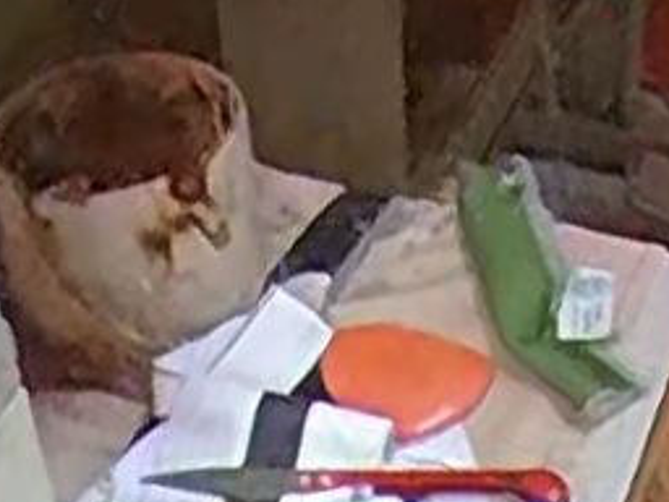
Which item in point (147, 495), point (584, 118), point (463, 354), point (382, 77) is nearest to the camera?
point (147, 495)

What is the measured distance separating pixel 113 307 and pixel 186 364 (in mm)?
34

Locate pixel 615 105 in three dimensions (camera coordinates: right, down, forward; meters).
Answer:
(0.311, -0.161, 1.806)

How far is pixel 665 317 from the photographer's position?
53.1 cm

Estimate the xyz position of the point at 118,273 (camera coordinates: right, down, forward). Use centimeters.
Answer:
(-6.6, 0.7, 51.2)

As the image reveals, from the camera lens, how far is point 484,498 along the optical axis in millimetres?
469

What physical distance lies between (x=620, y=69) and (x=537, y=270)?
4.026 ft

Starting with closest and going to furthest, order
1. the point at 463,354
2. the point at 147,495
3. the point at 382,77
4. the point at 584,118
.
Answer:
the point at 147,495 → the point at 463,354 → the point at 382,77 → the point at 584,118

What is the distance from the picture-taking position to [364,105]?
1087 millimetres

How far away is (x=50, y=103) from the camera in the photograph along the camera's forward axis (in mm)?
558

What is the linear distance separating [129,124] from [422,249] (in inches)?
4.29

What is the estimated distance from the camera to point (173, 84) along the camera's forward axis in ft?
1.817

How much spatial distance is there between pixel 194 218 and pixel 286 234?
9.0 cm

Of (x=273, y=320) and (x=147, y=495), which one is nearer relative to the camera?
(x=147, y=495)

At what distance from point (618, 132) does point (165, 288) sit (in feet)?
4.488

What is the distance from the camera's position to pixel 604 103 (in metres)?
1.777

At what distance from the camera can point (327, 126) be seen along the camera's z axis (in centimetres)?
111.8

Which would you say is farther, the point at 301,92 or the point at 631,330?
the point at 301,92

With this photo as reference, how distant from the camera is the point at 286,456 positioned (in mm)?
485

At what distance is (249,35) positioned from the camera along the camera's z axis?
107.3cm

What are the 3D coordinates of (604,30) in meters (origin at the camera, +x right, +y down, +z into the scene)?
(0.279, -0.228, 1.683)

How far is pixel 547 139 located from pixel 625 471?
4.465 feet

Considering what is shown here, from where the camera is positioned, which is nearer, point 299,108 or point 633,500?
point 633,500
